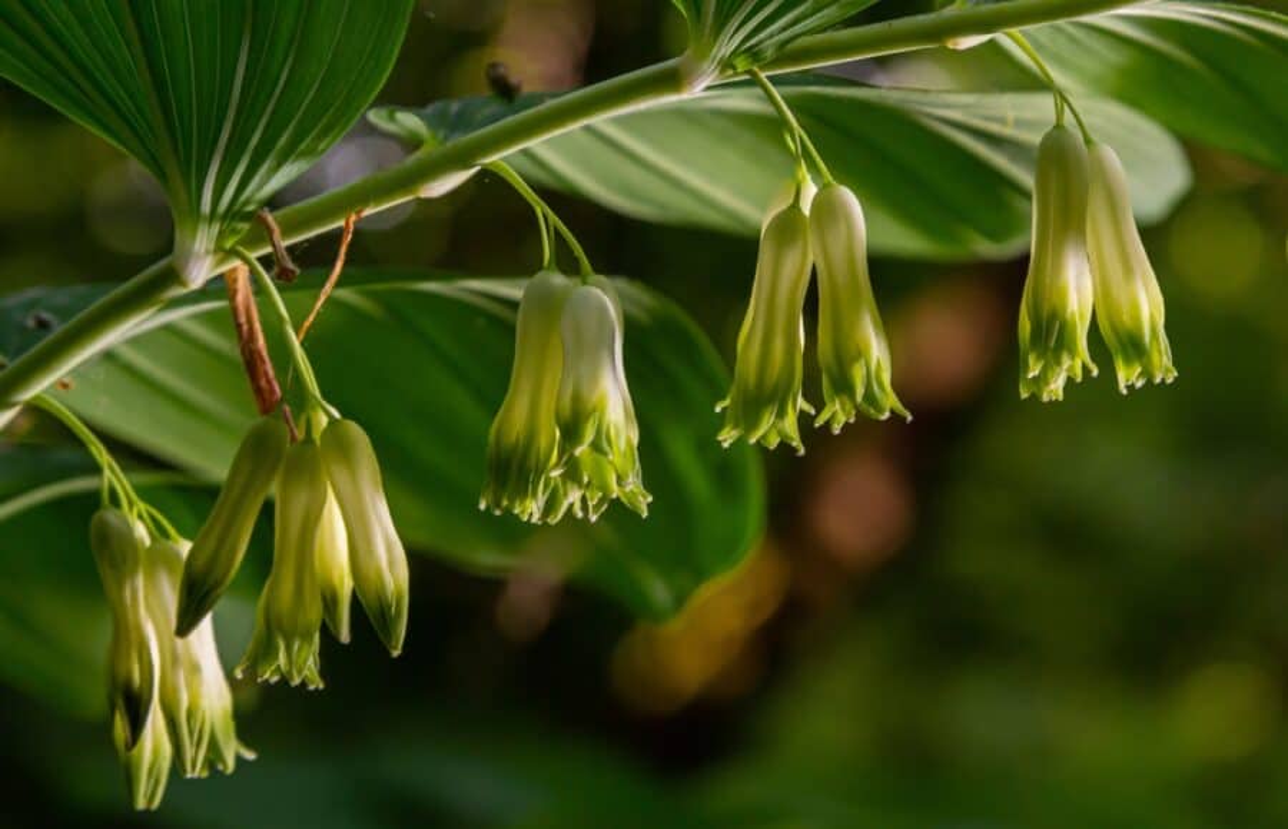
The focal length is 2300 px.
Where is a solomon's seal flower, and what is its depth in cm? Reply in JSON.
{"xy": [1056, 272], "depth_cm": 16.0}
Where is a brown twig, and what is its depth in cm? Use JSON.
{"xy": [252, 340], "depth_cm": 16.1}
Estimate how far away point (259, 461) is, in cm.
15.7
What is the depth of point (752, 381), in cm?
16.0
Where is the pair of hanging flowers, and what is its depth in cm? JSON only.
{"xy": [566, 397], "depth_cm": 15.8}
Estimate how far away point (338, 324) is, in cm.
21.6
